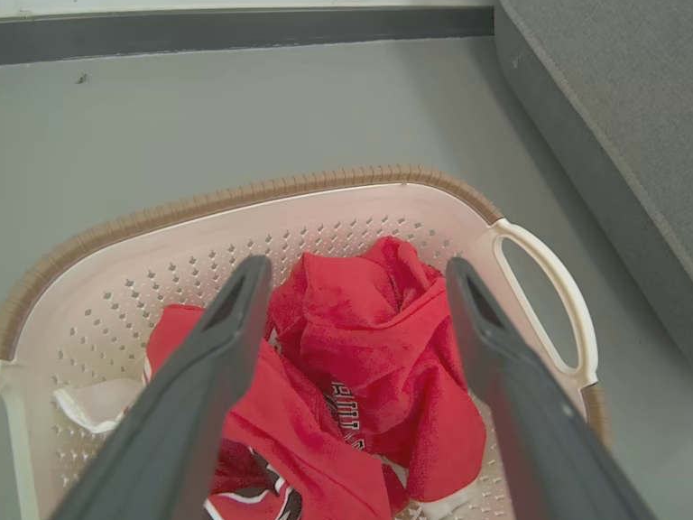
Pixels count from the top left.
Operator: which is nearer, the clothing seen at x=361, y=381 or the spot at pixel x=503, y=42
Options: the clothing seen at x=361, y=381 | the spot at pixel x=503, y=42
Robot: the clothing seen at x=361, y=381
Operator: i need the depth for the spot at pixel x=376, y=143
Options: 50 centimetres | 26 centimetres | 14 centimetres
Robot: 50 centimetres
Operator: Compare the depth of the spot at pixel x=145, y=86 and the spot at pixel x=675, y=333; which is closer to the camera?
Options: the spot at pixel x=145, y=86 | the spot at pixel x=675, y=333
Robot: the spot at pixel x=675, y=333
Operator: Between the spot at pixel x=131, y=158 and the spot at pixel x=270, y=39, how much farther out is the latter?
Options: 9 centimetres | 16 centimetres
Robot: 9 centimetres
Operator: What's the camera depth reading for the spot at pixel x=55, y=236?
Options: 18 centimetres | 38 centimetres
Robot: 38 centimetres
